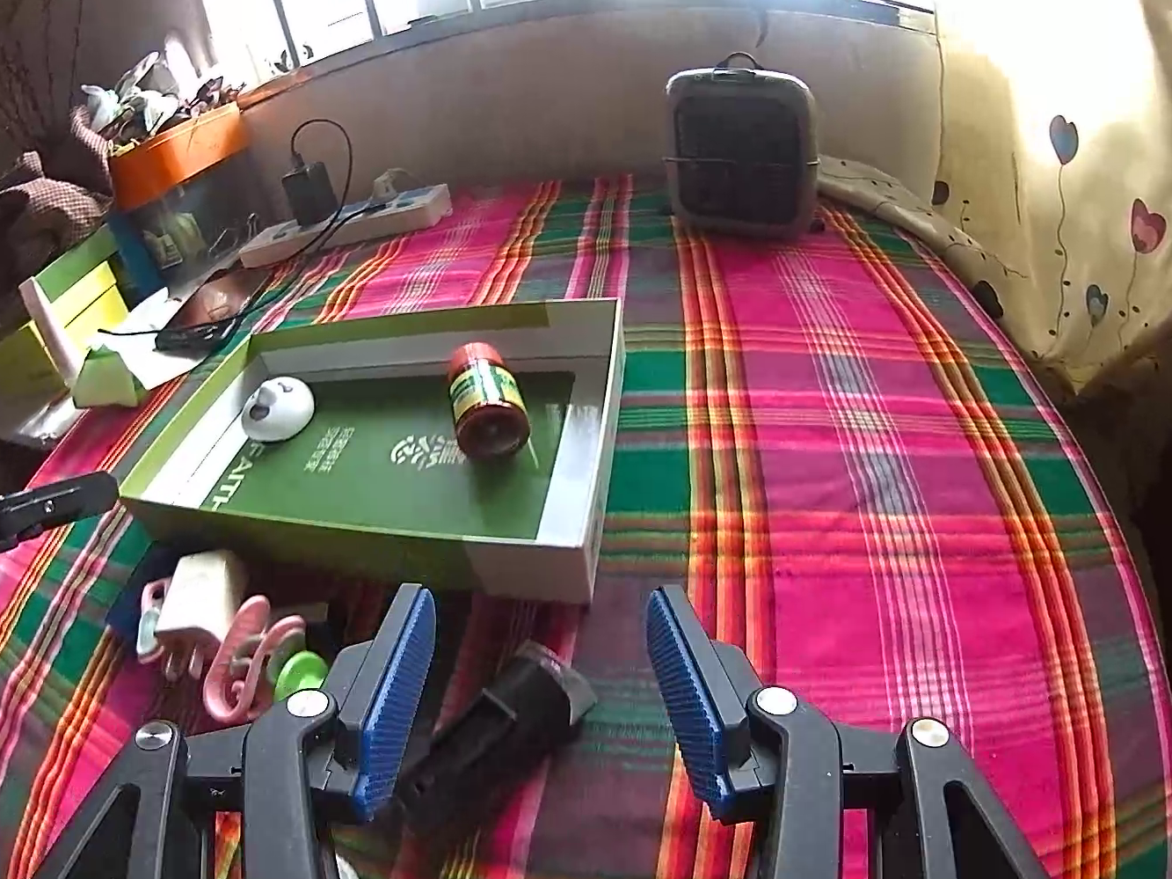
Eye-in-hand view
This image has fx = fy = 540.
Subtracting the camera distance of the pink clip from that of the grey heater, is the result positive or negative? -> Positive
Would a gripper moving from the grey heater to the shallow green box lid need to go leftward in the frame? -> Yes
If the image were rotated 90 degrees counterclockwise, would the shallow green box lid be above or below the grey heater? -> Below
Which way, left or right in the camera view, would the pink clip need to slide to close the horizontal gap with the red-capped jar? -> Right
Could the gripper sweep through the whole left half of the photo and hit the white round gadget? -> Yes
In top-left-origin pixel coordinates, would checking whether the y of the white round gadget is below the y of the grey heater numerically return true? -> No
